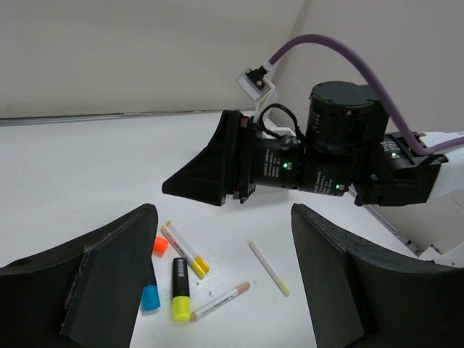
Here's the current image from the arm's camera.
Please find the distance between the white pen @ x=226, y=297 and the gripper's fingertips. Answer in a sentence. The white pen @ x=226, y=297 sits 38 centimeters from the gripper's fingertips.
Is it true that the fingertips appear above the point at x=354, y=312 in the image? Yes.
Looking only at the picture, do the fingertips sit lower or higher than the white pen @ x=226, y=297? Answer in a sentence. The fingertips are higher in the picture.
